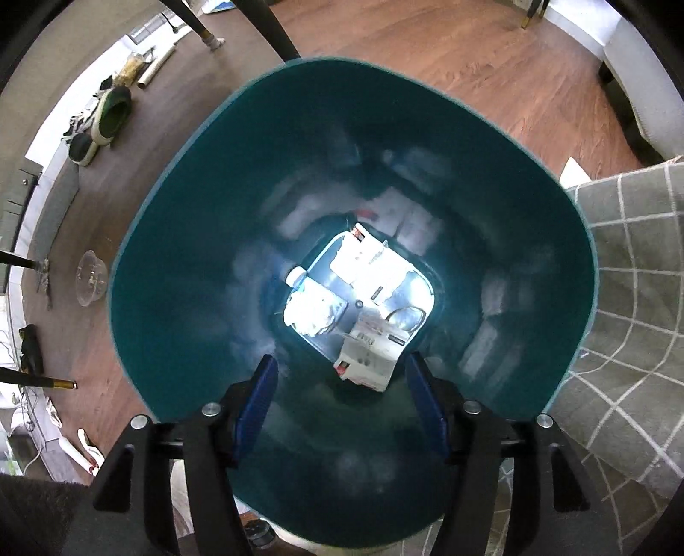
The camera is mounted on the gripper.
(1) So how far away from us is point (440, 329) in this picture? In mm, please. Reply in plain English.
Solution: 345 millimeters or so.
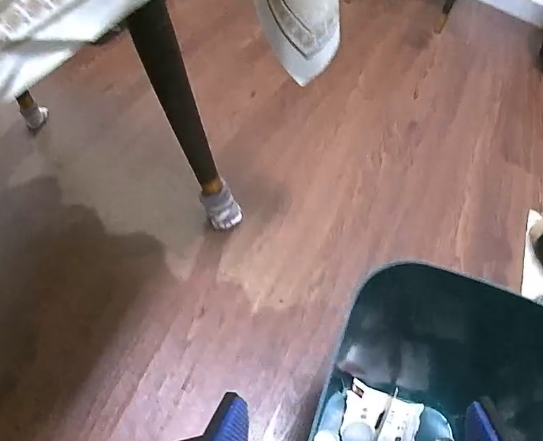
(2) So how far away from us is point (401, 47) in this picture? In mm, please. Reply in plain English.
Solution: 1070 millimeters or so.
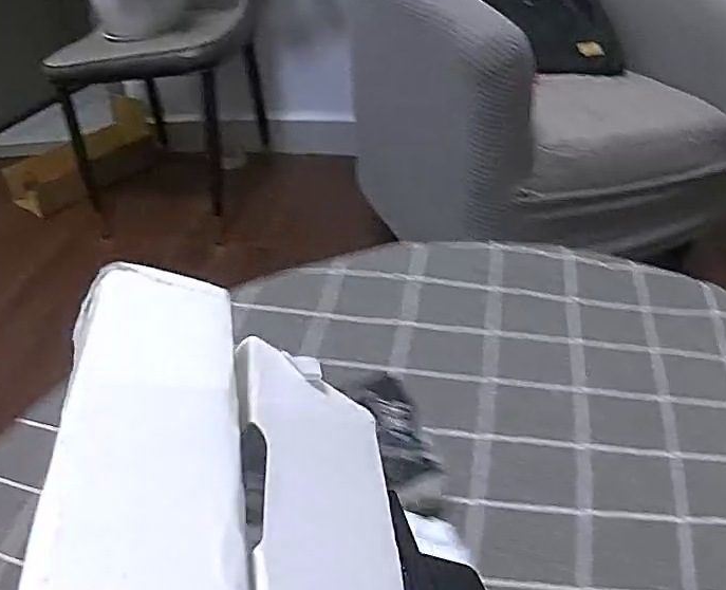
(3) So how far away from us is point (153, 144) in this picture? In mm, please. Reply in plain English.
Solution: 1709 millimeters or so.
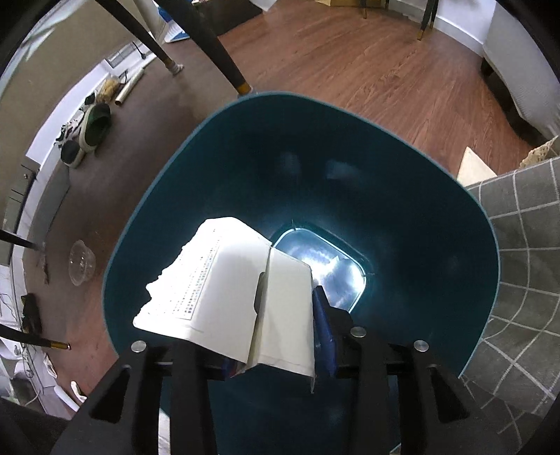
(4) So how far away from us is point (260, 149) in this picture? In mm, please. Reply in plain English.
Solution: 179 millimeters or so.
